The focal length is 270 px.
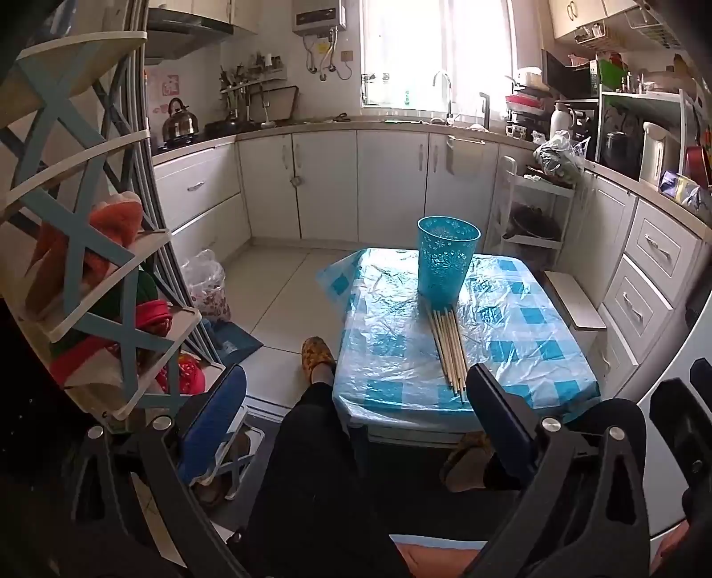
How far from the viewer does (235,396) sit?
3.89 inches

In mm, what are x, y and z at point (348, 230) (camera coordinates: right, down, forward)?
(-34, -350, 1606)

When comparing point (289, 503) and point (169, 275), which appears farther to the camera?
point (169, 275)

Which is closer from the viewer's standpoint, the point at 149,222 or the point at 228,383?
the point at 228,383

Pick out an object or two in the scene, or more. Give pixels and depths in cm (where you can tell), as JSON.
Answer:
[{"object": "white stool", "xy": [574, 307], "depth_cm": 80.0}, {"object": "teal perforated cup", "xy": [446, 261], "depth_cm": 52.4}, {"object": "blue-and-white shelf rack", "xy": [89, 267]}, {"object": "low table", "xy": [534, 338], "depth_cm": 47.3}, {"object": "plastic bag", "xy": [207, 285], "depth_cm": 100.8}]

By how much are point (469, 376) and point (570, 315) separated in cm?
100.5

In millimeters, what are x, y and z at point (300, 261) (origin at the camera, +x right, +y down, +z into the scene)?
(-322, -166, 1619)

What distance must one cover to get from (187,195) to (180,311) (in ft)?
3.20

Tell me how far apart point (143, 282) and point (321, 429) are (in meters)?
0.41

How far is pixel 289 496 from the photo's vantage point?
0.26 metres

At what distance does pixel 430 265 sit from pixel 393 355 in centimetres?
20.7

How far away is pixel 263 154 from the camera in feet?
4.65

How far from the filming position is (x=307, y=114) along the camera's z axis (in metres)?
1.69

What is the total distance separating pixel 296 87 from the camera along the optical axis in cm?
158.1

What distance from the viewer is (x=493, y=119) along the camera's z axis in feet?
4.86

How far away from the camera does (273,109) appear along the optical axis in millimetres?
1618

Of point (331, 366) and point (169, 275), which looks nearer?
point (169, 275)

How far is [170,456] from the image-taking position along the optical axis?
0.05 metres
